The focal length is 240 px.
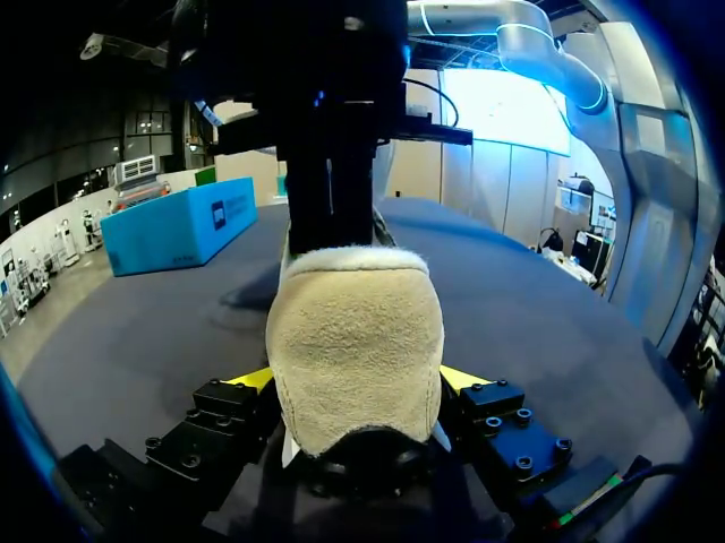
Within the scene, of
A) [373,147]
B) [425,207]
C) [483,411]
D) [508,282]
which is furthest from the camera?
[425,207]

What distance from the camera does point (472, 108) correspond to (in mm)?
1388

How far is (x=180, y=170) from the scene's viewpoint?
4506 millimetres

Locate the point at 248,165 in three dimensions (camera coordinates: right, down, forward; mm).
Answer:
(-1202, -1200, 2175)

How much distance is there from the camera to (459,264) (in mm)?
345

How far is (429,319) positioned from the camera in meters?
0.08

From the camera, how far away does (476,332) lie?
0.20 meters

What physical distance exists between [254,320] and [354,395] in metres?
0.19

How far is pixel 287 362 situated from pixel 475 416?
6.8 centimetres

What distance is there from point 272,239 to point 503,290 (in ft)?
1.45

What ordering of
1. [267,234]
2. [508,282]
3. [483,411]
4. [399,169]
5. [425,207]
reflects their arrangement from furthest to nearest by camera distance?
1. [399,169]
2. [425,207]
3. [267,234]
4. [508,282]
5. [483,411]

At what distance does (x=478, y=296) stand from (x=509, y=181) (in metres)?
2.41

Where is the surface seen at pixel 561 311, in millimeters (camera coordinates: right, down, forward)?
(247, 42, 215)

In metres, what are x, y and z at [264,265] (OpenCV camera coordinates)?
(-0.152, -0.019, 0.358)

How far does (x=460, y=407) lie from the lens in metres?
0.08

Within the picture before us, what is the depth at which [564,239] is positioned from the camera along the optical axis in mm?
1921

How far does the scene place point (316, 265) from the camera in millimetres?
77

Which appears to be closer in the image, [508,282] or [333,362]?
[333,362]

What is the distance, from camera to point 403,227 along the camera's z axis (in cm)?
53.1

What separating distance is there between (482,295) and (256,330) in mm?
252

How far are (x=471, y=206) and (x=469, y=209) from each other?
5.1 cm

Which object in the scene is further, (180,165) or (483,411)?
(180,165)

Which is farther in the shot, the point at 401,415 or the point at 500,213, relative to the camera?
the point at 500,213
